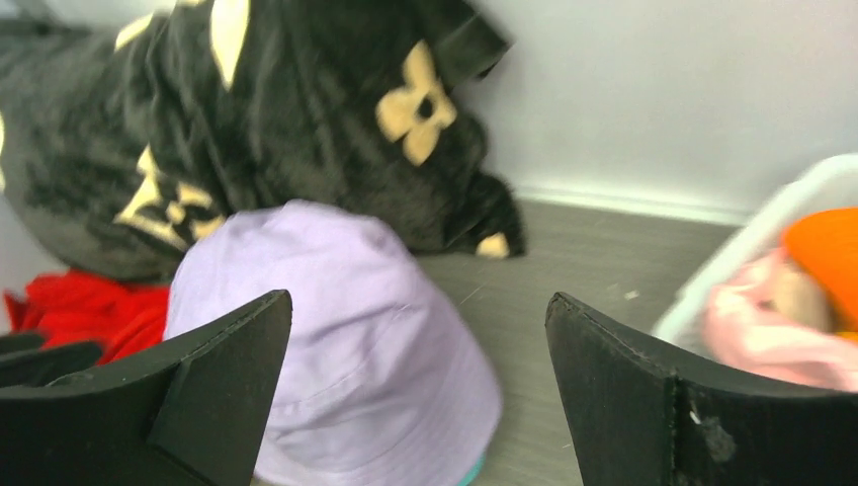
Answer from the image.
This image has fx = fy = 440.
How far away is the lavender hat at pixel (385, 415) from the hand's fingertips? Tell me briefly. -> The lavender hat at pixel (385, 415) is 135 millimetres away.
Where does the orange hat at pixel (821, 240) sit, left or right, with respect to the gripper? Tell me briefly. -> My answer: right.
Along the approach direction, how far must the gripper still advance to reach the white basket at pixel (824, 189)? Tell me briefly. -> 172 millimetres more.
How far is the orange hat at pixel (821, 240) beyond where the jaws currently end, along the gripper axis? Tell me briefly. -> 120 millimetres from the fingertips.
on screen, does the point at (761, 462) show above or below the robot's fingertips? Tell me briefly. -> In the 2D image, the point at (761, 462) is below the robot's fingertips.
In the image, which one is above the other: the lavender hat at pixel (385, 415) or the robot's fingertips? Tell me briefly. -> In the image, the robot's fingertips are above the lavender hat at pixel (385, 415).
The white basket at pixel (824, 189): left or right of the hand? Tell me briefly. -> right
